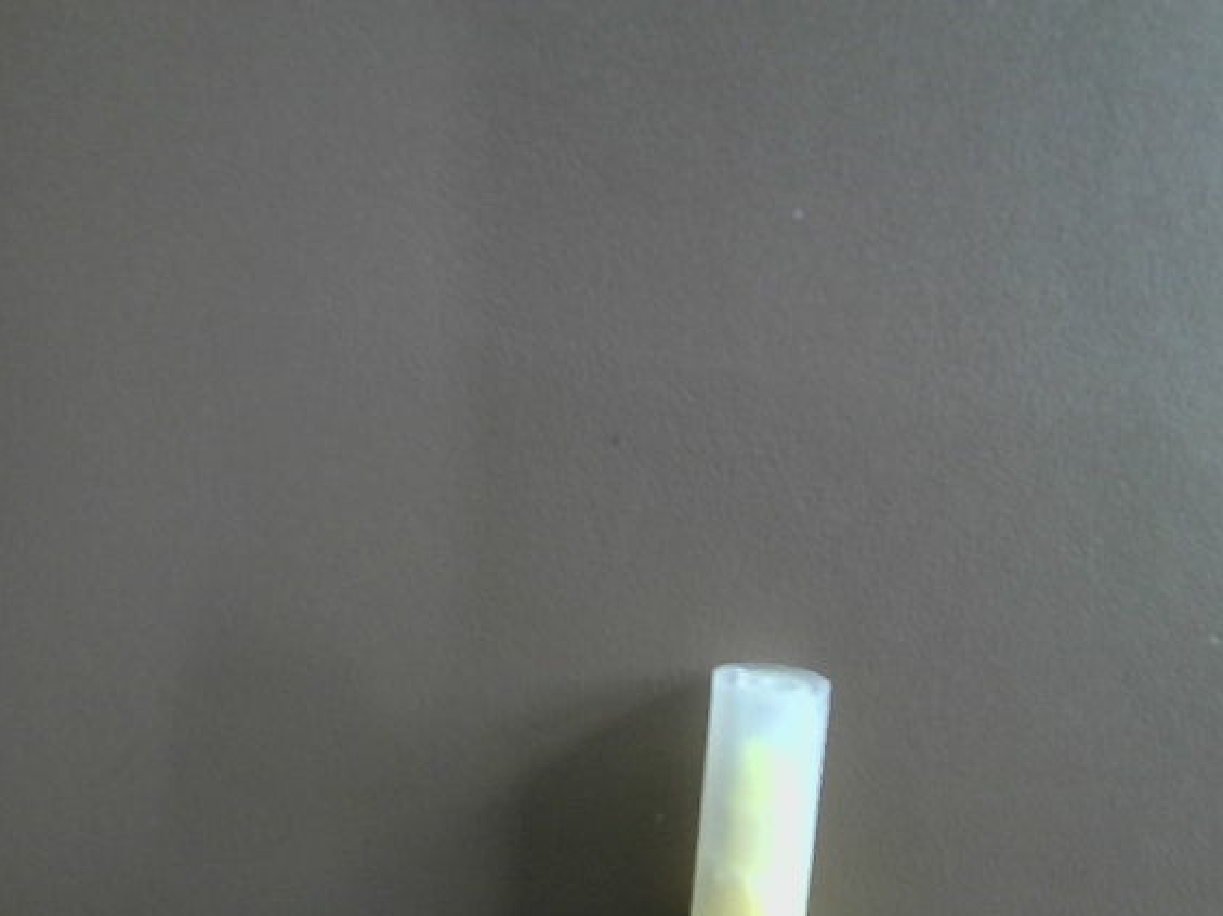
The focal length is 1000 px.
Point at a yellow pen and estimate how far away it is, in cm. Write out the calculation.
Position in the image: (767, 715)
Opposite edges: (698, 848), (810, 859)
Apparent size = sqrt((810 - 698)**2 + (859 - 848)**2) = 113 px
Actual size ~ 1.5 cm
Distance = focal length * actual size / apparent size = 1000 * 1.5 / 113 = 13.3 cm
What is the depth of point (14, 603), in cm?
13.4
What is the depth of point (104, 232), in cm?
12.9
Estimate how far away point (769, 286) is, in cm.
13.3
